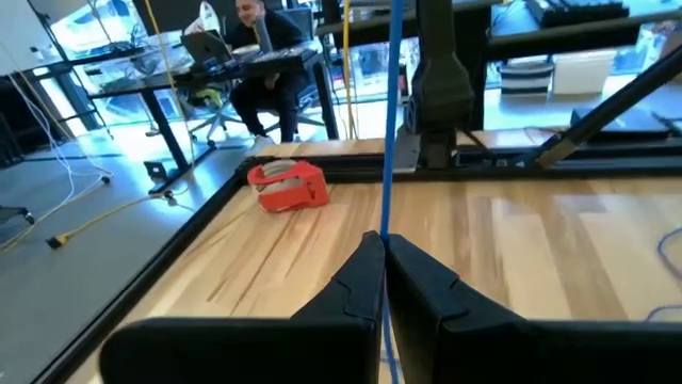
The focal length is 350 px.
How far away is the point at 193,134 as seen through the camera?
3.49 meters

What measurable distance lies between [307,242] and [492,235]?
0.24 metres

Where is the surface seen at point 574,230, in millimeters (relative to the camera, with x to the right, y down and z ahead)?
(275, 42, 407)

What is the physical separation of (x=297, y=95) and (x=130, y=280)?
221.7 cm

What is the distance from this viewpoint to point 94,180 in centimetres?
316.5

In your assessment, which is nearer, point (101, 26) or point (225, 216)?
point (225, 216)

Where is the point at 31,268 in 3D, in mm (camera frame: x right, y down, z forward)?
(-1916, 444, 2094)

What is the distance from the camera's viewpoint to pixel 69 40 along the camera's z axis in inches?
143.08

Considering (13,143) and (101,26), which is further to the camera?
(13,143)

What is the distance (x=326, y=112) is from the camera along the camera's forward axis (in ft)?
7.60

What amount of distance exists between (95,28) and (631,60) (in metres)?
4.96

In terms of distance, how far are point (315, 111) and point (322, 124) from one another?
0.27 meters

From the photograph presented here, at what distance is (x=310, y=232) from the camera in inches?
19.68

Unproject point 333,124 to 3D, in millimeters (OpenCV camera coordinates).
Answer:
(-77, -492, 2384)

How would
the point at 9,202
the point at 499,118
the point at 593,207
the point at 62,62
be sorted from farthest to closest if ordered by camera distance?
1. the point at 62,62
2. the point at 9,202
3. the point at 499,118
4. the point at 593,207

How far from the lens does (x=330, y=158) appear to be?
652 mm

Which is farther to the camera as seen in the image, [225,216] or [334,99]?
[334,99]

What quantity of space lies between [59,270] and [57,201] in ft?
4.02

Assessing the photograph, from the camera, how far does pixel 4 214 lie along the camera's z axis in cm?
259.1

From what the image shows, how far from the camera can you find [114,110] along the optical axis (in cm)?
404.3

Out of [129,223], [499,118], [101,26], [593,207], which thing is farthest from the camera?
[101,26]

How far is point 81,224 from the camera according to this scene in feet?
8.14

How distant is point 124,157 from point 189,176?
4.075 feet
